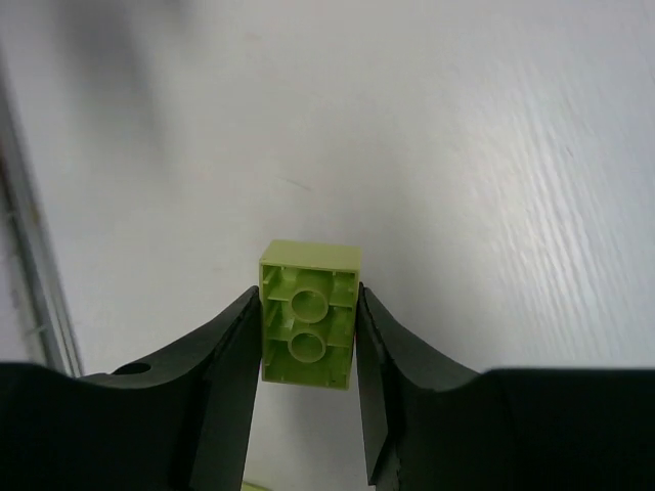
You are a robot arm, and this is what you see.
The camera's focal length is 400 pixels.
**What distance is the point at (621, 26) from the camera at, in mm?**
180

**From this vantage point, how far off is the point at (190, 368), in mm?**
75

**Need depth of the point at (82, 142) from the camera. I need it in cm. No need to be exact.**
28

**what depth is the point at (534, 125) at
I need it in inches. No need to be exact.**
8

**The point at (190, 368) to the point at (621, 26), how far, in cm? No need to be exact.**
23

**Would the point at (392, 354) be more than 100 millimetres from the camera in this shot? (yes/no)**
no

